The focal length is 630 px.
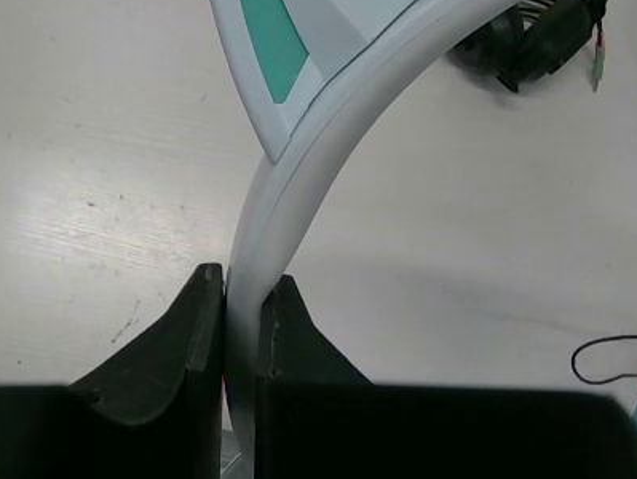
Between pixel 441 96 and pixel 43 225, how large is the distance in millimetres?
366

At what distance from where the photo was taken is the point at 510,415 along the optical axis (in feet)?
0.11

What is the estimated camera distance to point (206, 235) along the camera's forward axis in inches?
20.68

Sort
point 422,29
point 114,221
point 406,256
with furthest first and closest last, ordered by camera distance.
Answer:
1. point 406,256
2. point 114,221
3. point 422,29

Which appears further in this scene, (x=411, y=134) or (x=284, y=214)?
(x=411, y=134)

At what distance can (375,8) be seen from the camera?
0.11m

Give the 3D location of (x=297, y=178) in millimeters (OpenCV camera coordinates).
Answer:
(-4, -11, 116)

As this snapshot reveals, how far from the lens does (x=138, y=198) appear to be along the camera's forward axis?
0.52 meters

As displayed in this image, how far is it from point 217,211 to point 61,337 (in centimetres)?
16.3

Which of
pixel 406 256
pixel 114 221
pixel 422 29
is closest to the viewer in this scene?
pixel 422 29

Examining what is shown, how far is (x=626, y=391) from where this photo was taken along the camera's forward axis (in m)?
0.58

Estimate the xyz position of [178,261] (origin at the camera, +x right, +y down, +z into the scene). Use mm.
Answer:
(-118, 18, 519)

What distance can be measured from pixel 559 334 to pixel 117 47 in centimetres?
46.3

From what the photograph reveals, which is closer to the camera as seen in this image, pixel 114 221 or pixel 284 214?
pixel 284 214

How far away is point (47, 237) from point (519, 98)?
17.24 inches

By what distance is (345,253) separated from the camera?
1.787 ft

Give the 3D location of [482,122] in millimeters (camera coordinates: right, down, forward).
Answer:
(149, -108, 580)

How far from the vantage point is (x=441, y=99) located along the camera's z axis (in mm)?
575

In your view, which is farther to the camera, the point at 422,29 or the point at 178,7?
the point at 178,7

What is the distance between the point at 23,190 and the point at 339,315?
0.28 m

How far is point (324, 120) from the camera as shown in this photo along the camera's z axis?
0.369 ft

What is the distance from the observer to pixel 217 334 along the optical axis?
105mm
